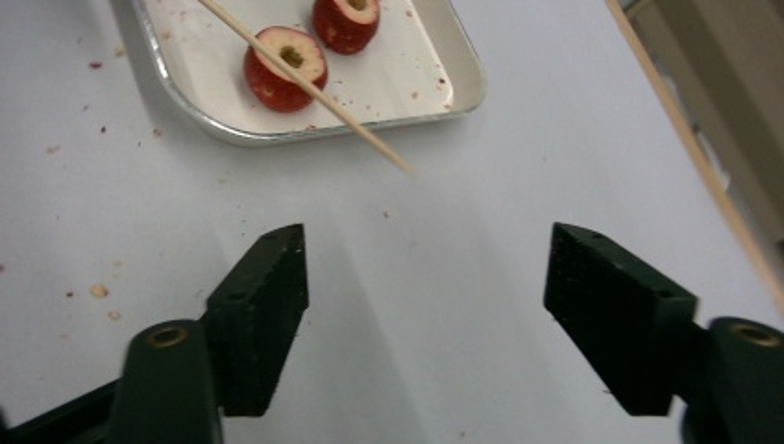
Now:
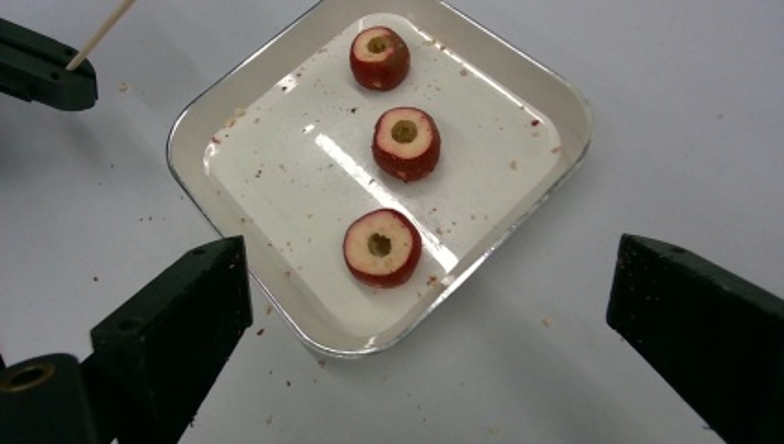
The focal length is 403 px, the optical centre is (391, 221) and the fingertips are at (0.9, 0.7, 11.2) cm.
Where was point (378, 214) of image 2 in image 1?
[303, 36]
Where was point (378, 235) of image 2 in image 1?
[293, 51]
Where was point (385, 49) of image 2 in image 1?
out of view
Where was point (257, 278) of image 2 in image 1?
[146, 12]
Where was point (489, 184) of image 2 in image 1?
[390, 95]
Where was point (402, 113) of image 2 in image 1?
out of view
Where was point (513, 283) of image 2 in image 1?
[374, 173]
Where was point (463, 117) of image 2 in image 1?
[394, 40]
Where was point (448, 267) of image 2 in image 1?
[331, 127]
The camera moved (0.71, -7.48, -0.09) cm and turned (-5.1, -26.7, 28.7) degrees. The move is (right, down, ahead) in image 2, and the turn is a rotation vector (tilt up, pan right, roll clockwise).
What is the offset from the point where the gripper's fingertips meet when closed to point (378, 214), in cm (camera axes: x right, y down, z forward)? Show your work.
Match in image 1: (303, 36)
Lens distortion: small
With the camera's turn undone = (303, 36) rotated by (5.1, 26.7, -28.7) degrees = (398, 20)
Disparity in y = 20 - 214 = -194 px
Pixels from centre = 20 - 221 = -201 px
Depth = (focal length × move down - pixels from centre × move ahead) / disparity = (403 × (-7.48) - (-201) × (-0.09)) / (-194) = (-3014.44 - 18.09) / (-194) = -3032.53 / (-194) = 15.6 cm
Right of the camera = (x - centre x) × depth / focal length = (378 - 391) × 15.6 / 403 = -0.5 cm
Down from the camera = (y - centre y) × depth / focal length = (214 - 221) × 15.6 / 403 = -0.3 cm
Offset = (right, down, depth) - fingertips = (-0.5, -0.3, 15.6) - (0.9, 0.7, 11.2) = (-1.4, -1.0, 4.4) cm
Between the fingers? no
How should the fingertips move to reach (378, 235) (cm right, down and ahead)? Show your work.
Match in image 1: (293, 51)
Lens distortion: small
With the camera's turn undone = (293, 51) rotated by (5.1, 26.7, -28.7) degrees = (398, 40)
Disparity in y = 40 - 235 = -195 px
Pixels from centre = 40 - 221 = -181 px
Depth = (focal length × move down - pixels from centre × move ahead) / disparity = (403 × (-7.48) - (-181) × (-0.09)) / (-195) = (-3014.44 - 16.29) / (-195) = -3030.73 / (-195) = 15.5 cm
Right of the camera = (x - centre x) × depth / focal length = (378 - 391) × 15.5 / 403 = -0.5 cm
Down from the camera = (y - centre y) × depth / focal length = (235 - 221) × 15.5 / 403 = 0.5 cm
Offset = (right, down, depth) - fingertips = (-0.5, 0.5, 15.5) - (0.9, 0.7, 11.2) = (-1.4, -0.2, 4.3) cm
Between the fingers? no
